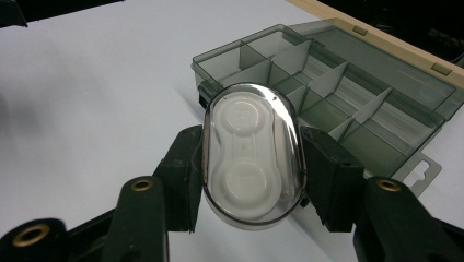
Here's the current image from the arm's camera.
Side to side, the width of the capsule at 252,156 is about 35 mm.
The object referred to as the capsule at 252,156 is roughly 51 mm long.
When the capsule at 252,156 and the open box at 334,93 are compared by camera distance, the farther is the open box.
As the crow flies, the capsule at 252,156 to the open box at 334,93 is 225 mm.
